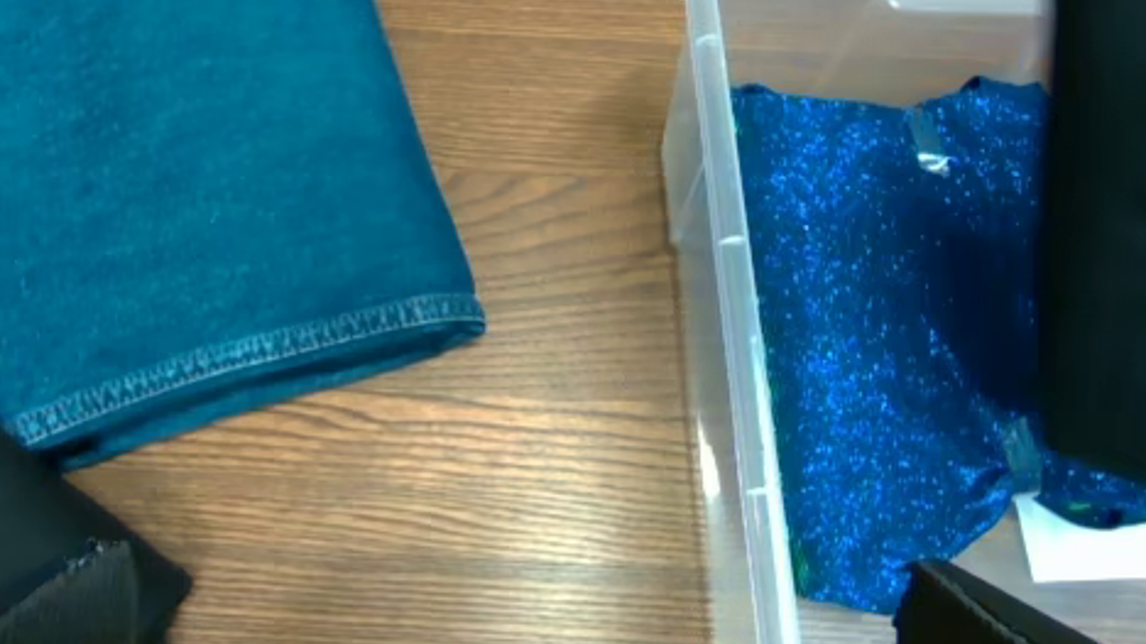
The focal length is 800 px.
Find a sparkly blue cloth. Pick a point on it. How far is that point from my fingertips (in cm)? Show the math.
Where the fingertips would meet: at (504, 587), depth ≈ 9.5 cm
Sparkly blue cloth: at (887, 189), depth ≈ 35.4 cm
Forward = object depth - fingertip depth = 35.4 - 9.5 = 25.9 cm
Right of the fingertips ≈ 16.8 cm
Down from the fingertips ≈ -8.6 cm
Distance = √(forward² + right² + down²) = √(25.9² + 16.8² + (-8.6)²) = 32.0 cm
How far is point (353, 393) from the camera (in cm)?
37.3
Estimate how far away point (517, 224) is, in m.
0.41
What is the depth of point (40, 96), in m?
0.36
